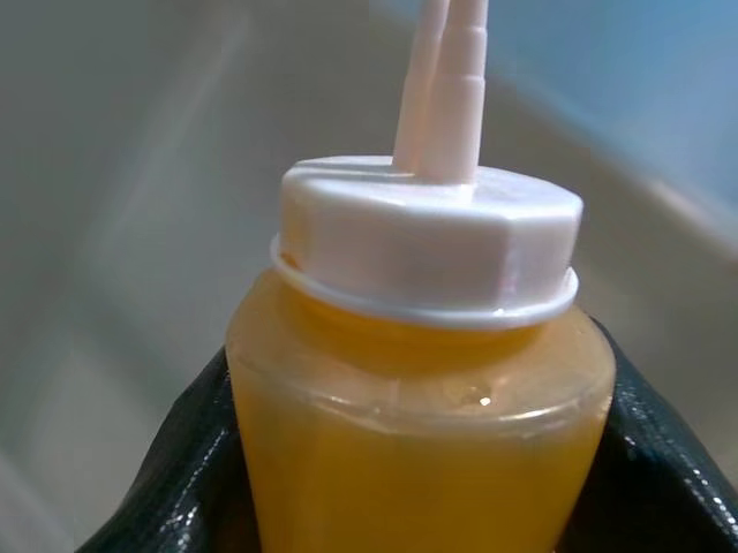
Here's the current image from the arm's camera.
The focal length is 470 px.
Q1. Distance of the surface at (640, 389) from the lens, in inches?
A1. Looks like 2.5 inches.

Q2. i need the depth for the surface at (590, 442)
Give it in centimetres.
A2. The depth is 5.9 centimetres.

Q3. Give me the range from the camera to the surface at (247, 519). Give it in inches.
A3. Roughly 2.4 inches.

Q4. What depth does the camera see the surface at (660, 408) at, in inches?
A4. About 2.4 inches.

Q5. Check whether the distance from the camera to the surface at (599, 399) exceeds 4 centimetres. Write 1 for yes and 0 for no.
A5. 1

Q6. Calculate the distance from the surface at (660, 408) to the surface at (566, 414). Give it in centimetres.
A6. ~1.5 centimetres

